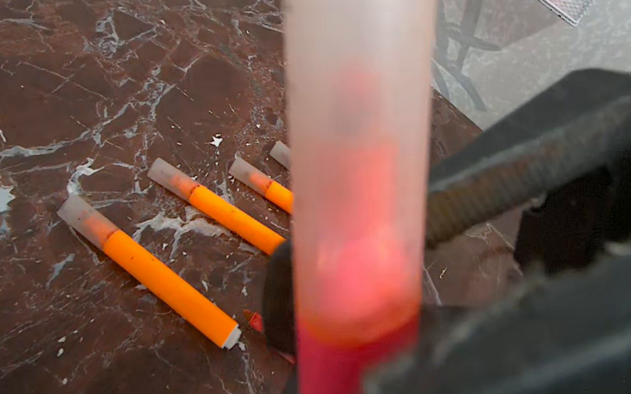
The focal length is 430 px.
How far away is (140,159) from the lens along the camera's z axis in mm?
348

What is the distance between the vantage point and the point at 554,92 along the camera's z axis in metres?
0.080

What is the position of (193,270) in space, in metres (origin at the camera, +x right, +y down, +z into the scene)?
(-0.081, 0.044, 0.314)

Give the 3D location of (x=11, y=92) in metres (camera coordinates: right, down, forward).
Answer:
(-0.222, -0.074, 0.335)

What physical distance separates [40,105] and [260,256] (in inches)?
7.66

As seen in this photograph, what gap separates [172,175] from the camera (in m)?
0.337

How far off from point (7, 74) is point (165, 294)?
0.208 m

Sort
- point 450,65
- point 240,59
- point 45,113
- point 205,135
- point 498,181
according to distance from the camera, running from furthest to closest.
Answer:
1. point 450,65
2. point 240,59
3. point 205,135
4. point 45,113
5. point 498,181

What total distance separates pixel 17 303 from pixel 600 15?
0.717 m

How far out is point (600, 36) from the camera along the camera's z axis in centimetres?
57.9

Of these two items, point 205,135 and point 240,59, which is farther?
point 240,59

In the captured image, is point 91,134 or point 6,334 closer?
point 6,334

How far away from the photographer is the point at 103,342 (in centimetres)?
26.7

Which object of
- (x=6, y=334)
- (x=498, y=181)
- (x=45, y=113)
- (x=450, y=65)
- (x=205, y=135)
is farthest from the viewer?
(x=450, y=65)

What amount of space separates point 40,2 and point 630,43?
2.376ft

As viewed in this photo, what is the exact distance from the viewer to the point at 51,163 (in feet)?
1.037

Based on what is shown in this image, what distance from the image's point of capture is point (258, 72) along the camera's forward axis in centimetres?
48.5

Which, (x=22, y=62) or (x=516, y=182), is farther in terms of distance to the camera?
(x=22, y=62)

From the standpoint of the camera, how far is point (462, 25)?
68.0 cm

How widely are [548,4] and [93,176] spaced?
0.545 metres

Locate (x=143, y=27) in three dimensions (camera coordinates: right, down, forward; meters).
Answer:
(-0.175, -0.165, 0.445)

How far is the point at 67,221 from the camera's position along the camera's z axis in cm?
29.1

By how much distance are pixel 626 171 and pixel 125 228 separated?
298mm
